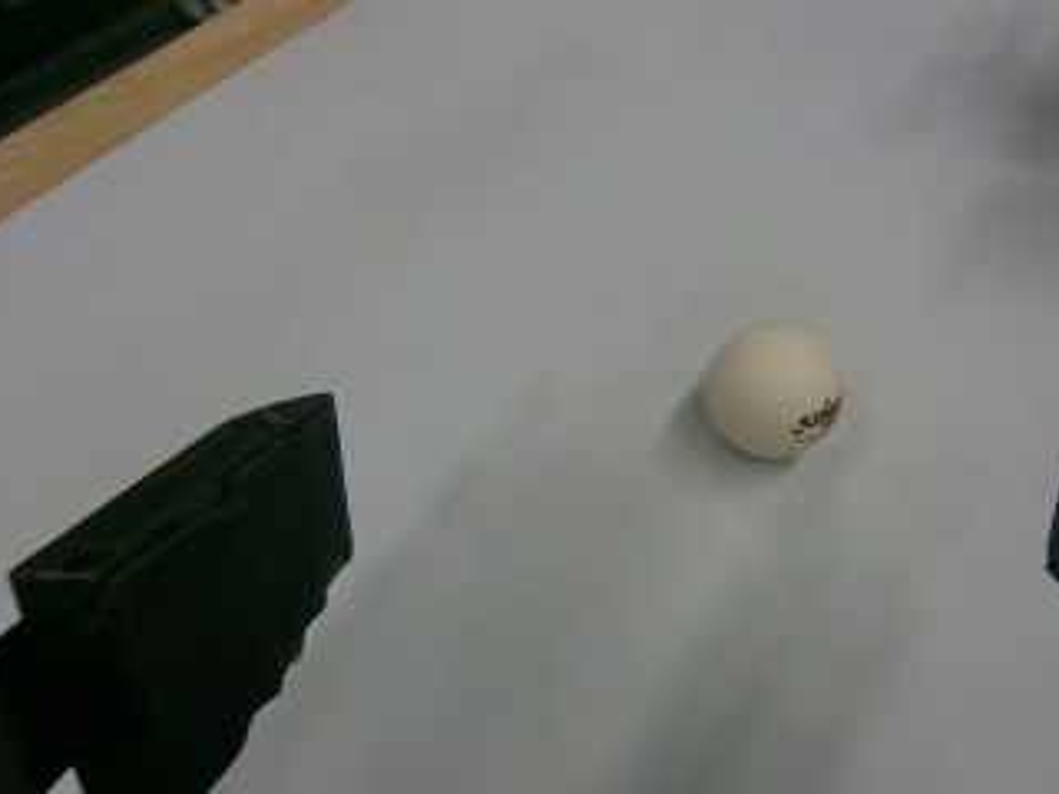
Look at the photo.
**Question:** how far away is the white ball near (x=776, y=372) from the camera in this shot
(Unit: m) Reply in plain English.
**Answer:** The white ball near (x=776, y=372) is at a depth of 0.197 m.

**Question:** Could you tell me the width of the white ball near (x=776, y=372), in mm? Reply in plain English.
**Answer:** The physical width of the white ball near (x=776, y=372) comes out to 37 mm.

